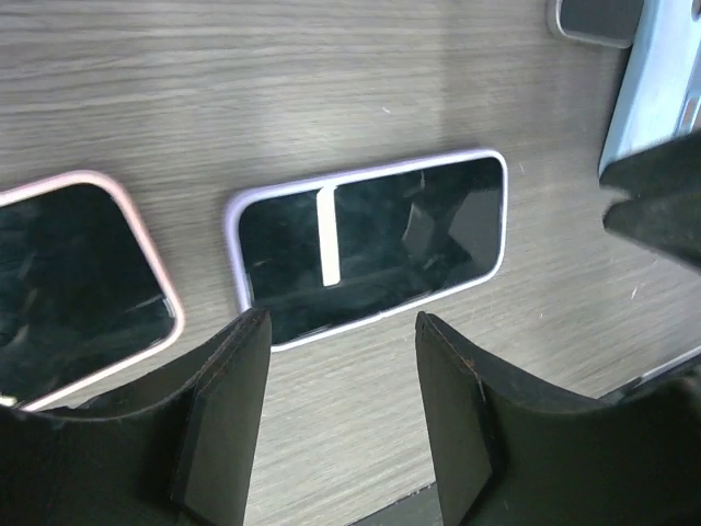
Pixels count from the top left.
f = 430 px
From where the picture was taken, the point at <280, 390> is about 22.1 cm away.
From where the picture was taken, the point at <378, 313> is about 22.1 cm away.
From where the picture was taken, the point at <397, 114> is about 20.4 cm away.
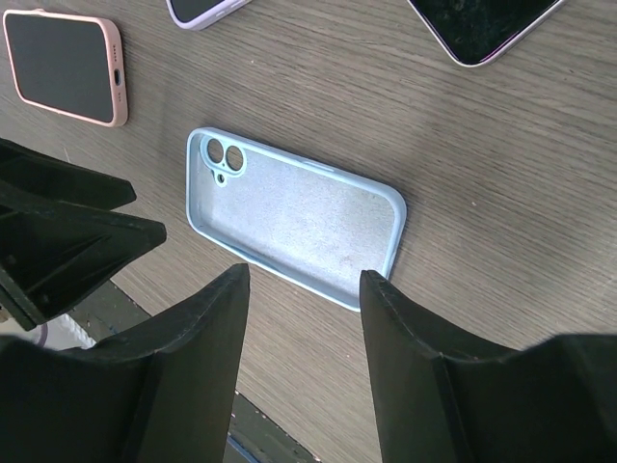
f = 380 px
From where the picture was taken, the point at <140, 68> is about 26.8 cm away.
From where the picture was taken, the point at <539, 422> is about 4.0 cm away.
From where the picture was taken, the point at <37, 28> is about 29.9 cm away.
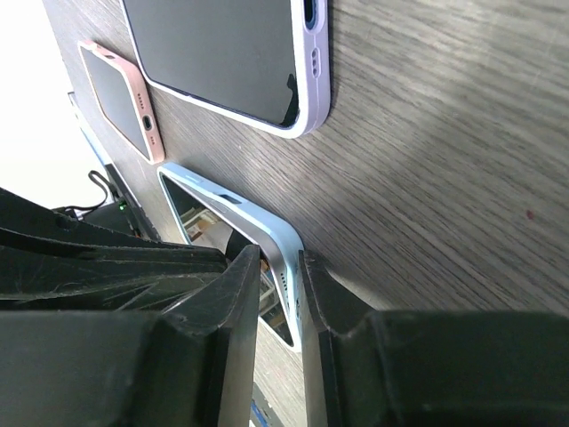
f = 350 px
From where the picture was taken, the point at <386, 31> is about 8.1 cm away.
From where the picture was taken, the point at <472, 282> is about 8.9 cm away.
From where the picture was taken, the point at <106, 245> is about 17.0 cm away.
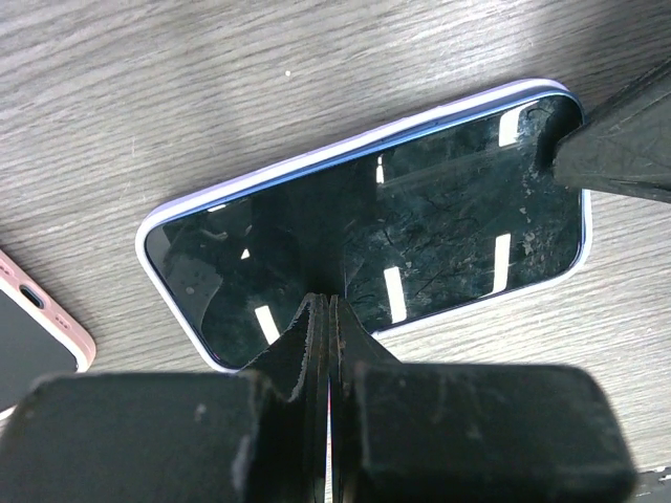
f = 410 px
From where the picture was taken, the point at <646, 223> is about 16.0 cm away.
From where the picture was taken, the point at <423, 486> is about 2.9 cm away.
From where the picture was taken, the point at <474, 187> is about 13.8 cm away.
